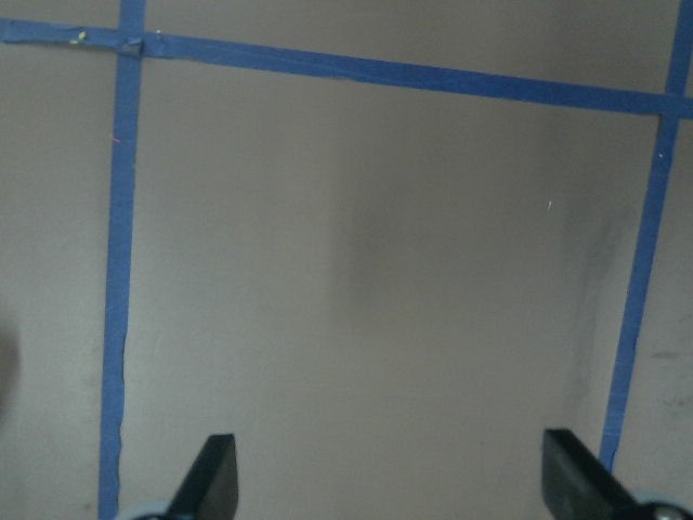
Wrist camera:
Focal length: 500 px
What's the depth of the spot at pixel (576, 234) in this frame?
23.7 cm.
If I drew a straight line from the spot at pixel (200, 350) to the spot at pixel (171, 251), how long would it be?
4.7 cm.
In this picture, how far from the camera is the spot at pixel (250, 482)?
24.2 cm.
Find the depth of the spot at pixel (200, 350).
23.1 cm.
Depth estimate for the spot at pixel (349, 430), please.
24.2 cm.
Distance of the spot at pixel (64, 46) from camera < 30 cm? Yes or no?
Yes.
